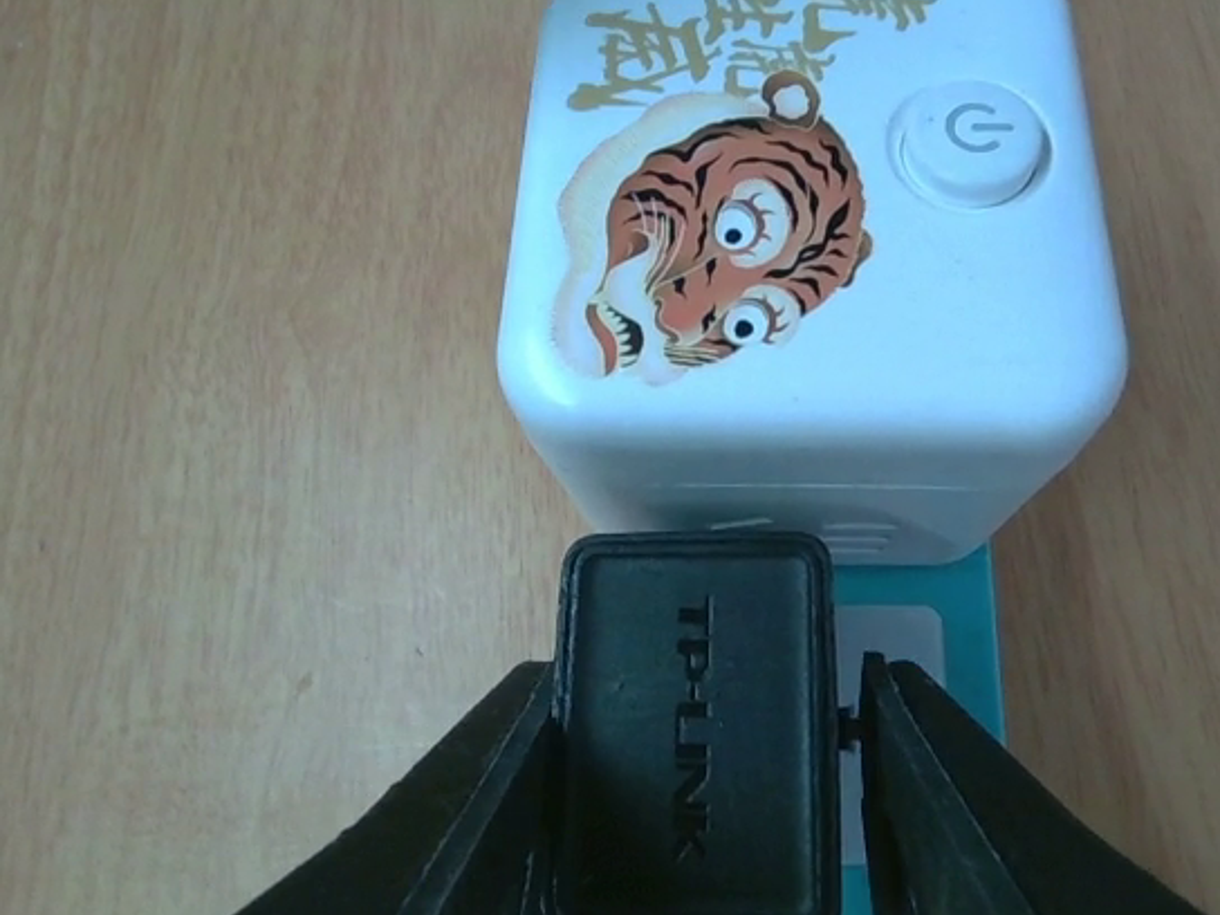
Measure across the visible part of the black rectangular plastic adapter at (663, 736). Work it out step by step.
Actual span ≈ 2.5 cm
Endpoints: (561, 736), (837, 736)
Apparent span = 837 - 561 = 276 px
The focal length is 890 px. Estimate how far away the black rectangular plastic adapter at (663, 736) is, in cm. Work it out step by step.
Distance = focal length · actual span / apparent span = 890 · 2.5 / 276 = 8.1 cm
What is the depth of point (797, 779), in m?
0.08
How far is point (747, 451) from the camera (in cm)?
7.7
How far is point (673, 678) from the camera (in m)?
0.08
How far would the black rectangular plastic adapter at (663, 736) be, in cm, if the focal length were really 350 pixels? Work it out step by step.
Distance = focal length · actual span / apparent span = 350 · 2.5 / 276 = 3.2 cm
